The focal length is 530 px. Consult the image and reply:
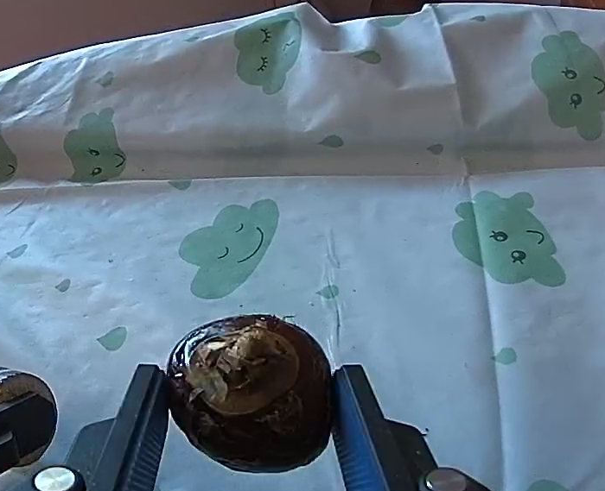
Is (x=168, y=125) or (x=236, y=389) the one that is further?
(x=168, y=125)

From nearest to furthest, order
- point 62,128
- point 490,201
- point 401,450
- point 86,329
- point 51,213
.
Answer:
point 401,450 < point 86,329 < point 490,201 < point 51,213 < point 62,128

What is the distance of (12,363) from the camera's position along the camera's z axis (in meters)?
0.197

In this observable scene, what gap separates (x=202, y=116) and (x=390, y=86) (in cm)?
10.8

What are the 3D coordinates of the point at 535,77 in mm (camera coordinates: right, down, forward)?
(126, -89, 255)

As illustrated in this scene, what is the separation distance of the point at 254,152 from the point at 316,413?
0.202 m

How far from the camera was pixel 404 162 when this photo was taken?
0.270 m

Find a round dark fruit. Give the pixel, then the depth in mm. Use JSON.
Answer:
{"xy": [250, 397], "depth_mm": 103}

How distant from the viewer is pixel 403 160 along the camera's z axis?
27.0 centimetres

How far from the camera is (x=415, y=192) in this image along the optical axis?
0.252 metres

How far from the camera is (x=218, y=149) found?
0.291 m

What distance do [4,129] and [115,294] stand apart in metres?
0.191

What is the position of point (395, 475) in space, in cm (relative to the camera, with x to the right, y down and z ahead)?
(1.5, 3.6, 7.8)

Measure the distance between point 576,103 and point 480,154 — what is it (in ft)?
0.203

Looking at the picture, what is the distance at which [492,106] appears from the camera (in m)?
0.258

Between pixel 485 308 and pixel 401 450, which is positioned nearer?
pixel 401 450

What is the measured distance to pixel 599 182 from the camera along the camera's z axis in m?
0.235

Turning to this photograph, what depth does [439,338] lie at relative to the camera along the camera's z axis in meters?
0.180
